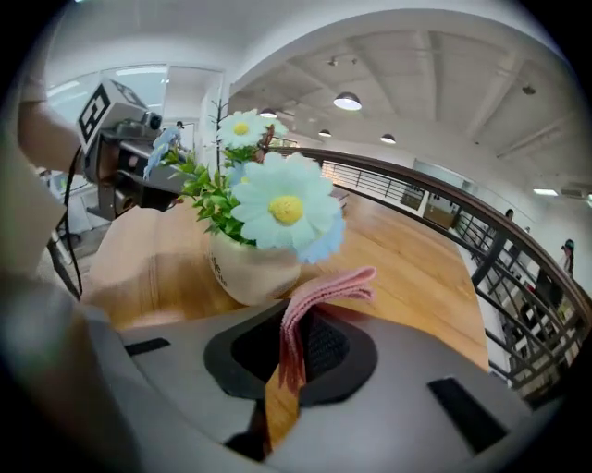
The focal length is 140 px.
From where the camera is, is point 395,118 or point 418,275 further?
point 395,118

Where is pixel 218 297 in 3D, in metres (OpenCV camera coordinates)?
(-0.092, 0.075, 0.143)

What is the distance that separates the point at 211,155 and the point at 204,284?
2752mm

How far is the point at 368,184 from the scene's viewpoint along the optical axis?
5189 mm

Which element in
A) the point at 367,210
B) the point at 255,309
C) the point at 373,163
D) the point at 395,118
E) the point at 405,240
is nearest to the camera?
the point at 255,309

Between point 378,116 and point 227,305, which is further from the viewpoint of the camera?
point 378,116

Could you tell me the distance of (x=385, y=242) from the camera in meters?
0.313

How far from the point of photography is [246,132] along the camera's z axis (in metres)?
0.099

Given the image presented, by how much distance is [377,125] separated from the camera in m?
3.703

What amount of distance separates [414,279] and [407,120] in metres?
5.721

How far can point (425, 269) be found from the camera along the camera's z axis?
24.2 centimetres

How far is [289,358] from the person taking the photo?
0.292ft

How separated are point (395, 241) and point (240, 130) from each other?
1.312 feet

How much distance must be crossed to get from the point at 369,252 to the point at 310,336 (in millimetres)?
229

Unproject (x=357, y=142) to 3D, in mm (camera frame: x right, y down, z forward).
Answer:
(2273, -3444, 4554)

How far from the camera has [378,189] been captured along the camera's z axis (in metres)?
4.966

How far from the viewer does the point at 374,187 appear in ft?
16.618
